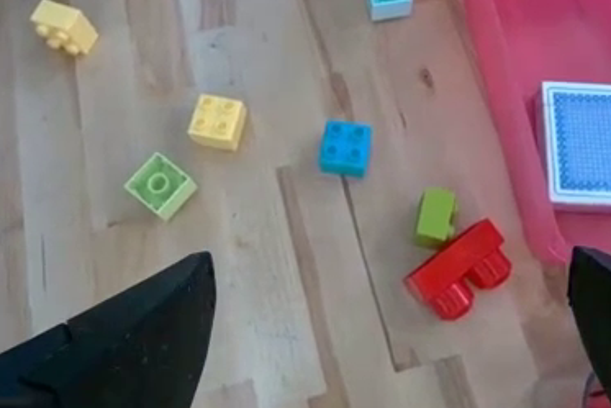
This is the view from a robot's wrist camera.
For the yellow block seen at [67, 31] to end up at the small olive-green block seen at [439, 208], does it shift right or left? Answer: right
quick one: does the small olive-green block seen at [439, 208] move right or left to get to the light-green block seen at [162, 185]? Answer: left
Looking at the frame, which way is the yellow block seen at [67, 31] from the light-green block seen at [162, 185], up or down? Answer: up
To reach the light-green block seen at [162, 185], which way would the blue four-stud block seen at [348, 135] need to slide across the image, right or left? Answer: left
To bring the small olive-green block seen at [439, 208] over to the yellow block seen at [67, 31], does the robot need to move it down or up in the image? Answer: up
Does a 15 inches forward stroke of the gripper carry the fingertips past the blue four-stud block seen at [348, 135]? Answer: yes
